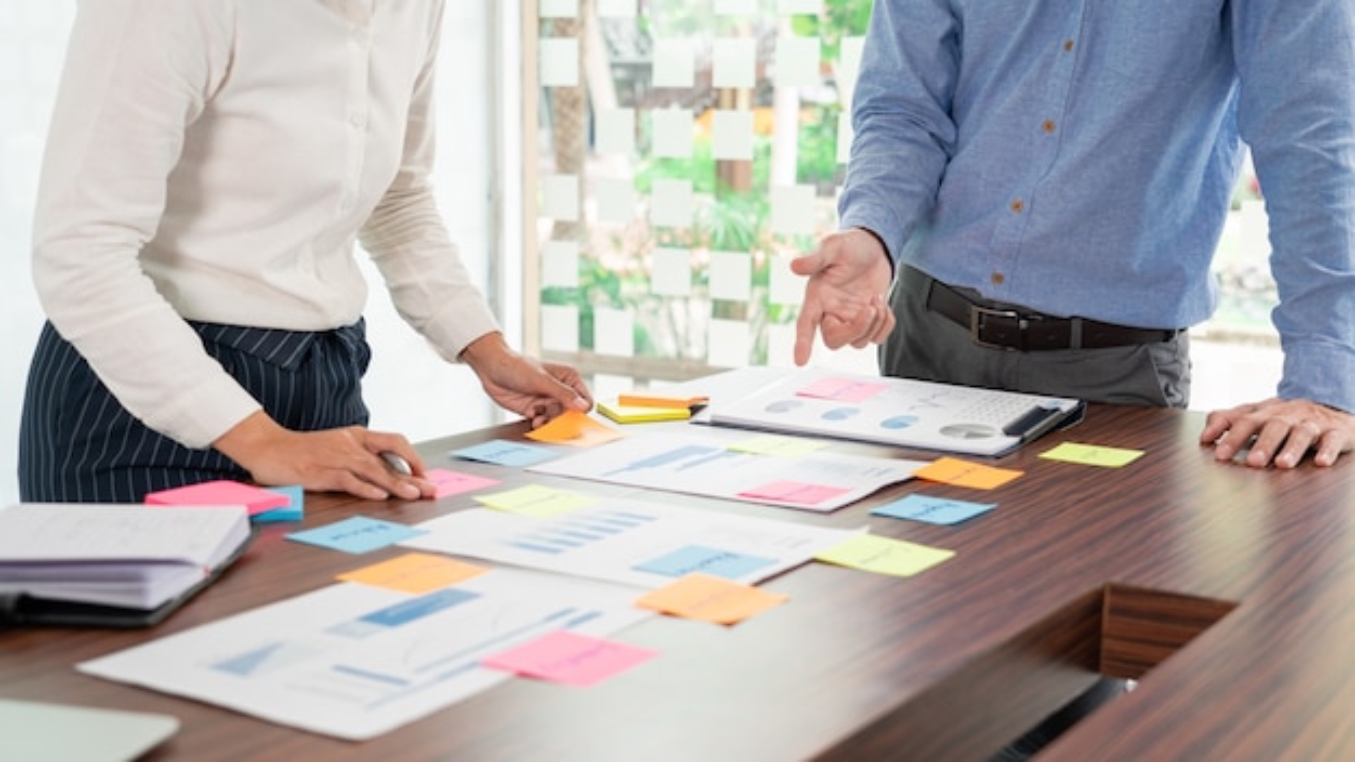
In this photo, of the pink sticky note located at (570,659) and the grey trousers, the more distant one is the grey trousers.
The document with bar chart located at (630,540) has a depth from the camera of 1.66 metres.
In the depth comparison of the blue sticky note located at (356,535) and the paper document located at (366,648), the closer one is the paper document.
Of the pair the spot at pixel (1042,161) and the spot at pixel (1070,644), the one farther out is the spot at pixel (1042,161).
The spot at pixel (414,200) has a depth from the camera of 2.23 metres.
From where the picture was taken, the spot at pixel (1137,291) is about 2.29 metres away.
